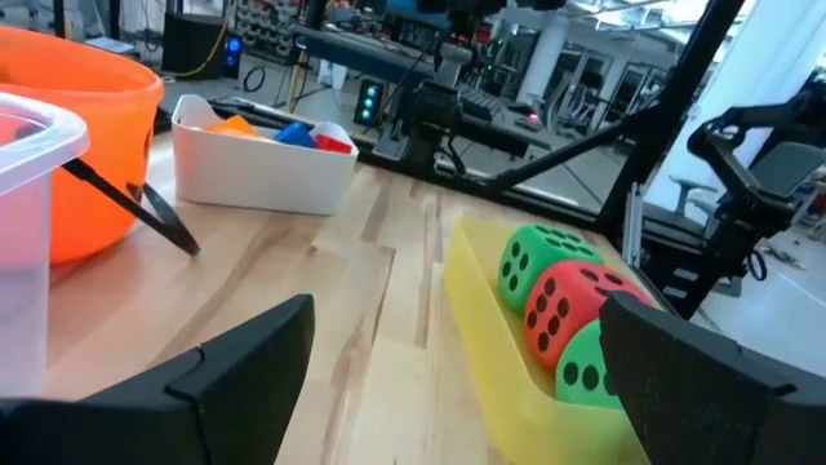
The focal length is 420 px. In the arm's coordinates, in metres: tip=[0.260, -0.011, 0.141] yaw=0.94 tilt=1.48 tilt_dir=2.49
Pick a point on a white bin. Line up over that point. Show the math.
White bin: pixel (44, 140)
Where the gripper would land: below the image
Offset right in the image ≈ -0.150 m
Offset up in the image ≈ 0.059 m
Image right, in the arm's axes = (cos(yaw), sin(yaw)) = (cos(0.94), sin(0.94)) = (0.590, 0.808)
Image up, in the arm's axes = (-sin(yaw), cos(yaw)) = (-0.808, 0.590)
Move = offset right * image right + offset up * image up = -0.150 * (0.590, 0.808) + 0.059 * (-0.808, 0.590) = (-0.136, -0.086) m
Target = tip + move = (0.260, -0.011) + (-0.136, -0.086) = (0.124, -0.097) m
Distance to move = sqrt((-0.136)^2 + (-0.086)^2) = 0.161 m
Already lined up (within 0.02 m)? 0.161 >= 0.02, so no
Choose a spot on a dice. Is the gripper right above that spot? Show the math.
Dice: pixel (543, 244)
Where the gripper would land: below the image
Offset right in the image ≈ 0.139 m
Offset up in the image ≈ 0.271 m
Image right, in the arm's axes = (cos(yaw), sin(yaw)) = (cos(0.94), sin(0.94)) = (0.590, 0.808)
Image up, in the arm's axes = (-sin(yaw), cos(yaw)) = (-0.808, 0.590)
Move = offset right * image right + offset up * image up = 0.139 * (0.590, 0.808) + 0.271 * (-0.808, 0.590) = (-0.137, 0.272) m
Target = tip + move = (0.260, -0.011) + (-0.137, 0.272) = (0.123, 0.261) m
Distance to move = sqrt((-0.137)^2 + 0.272^2) = 0.305 m
Lined up (within 0.02 m)? 0.305 >= 0.02, so no
